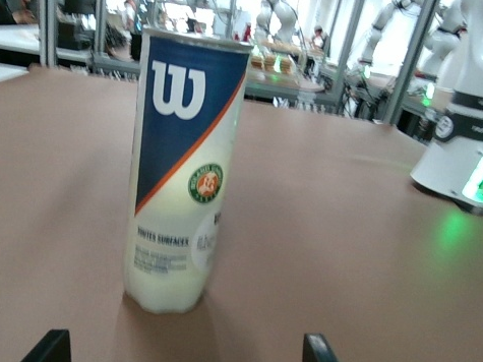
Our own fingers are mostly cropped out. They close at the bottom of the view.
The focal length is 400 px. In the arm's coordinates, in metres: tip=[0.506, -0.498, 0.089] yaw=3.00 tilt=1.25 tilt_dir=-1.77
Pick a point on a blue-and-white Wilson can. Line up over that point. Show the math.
Blue-and-white Wilson can: at (191, 84)
Going straight down, the gripper lands: below the image
Offset right in the image ≈ -0.014 m
Offset up in the image ≈ 0.119 m
Image right, in the arm's axes = (cos(yaw), sin(yaw)) = (cos(3.00), sin(3.00)) = (-0.990, 0.141)
Image up, in the arm's axes = (-sin(yaw), cos(yaw)) = (-0.141, -0.990)
Move = offset right · image right + offset up · image up = -0.014 · (-0.990, 0.141) + 0.119 · (-0.141, -0.990) = (-0.003, -0.120) m
Target = tip + move = (0.506, -0.498) + (-0.003, -0.120) = (0.503, -0.618) m
Length of the move = √((-0.003)² + (-0.120)²) = 0.120 m
Lined up before moving (within 0.02 m)? 0.120 ≥ 0.02, so no
